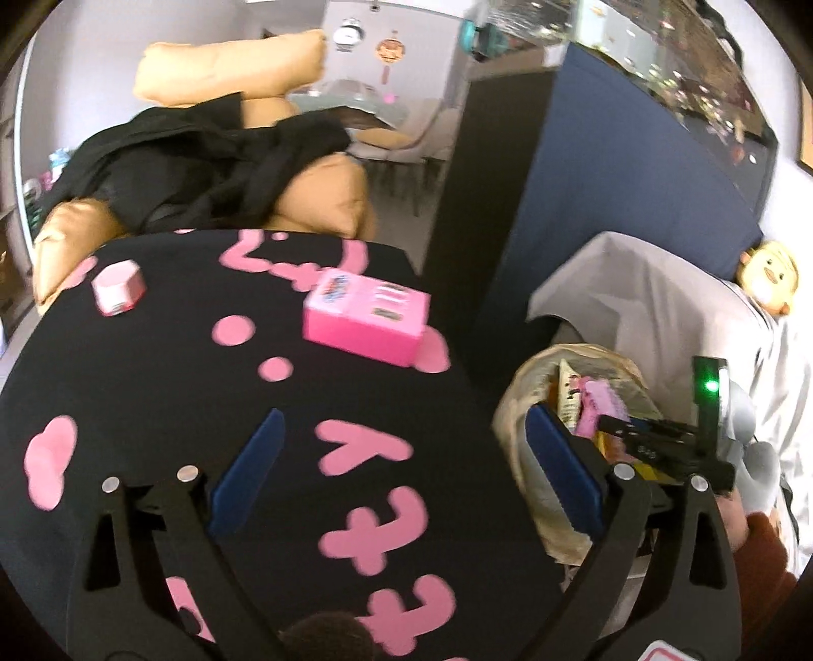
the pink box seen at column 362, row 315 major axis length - 11 centimetres
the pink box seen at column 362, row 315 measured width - 8 centimetres
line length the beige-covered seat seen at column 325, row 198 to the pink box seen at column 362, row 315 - 30 centimetres
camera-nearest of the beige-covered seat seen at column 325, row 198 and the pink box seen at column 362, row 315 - the pink box
